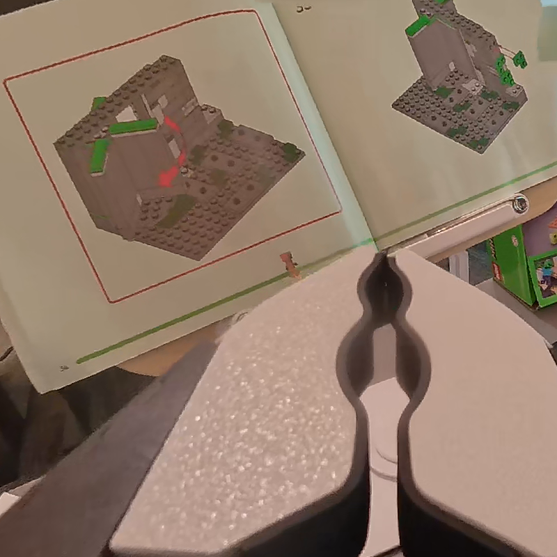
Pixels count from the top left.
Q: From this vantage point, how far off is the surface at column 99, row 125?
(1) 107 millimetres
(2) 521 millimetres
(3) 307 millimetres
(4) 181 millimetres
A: 3
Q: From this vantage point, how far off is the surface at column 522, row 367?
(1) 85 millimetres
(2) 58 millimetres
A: 1
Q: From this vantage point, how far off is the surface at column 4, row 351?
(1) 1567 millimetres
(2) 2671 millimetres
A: 2
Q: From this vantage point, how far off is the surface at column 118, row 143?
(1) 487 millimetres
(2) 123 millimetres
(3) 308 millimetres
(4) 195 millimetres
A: 3
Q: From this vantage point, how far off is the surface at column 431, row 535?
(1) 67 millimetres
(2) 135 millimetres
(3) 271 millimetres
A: 1
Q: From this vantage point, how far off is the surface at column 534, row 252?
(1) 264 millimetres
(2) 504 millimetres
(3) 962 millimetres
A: 2
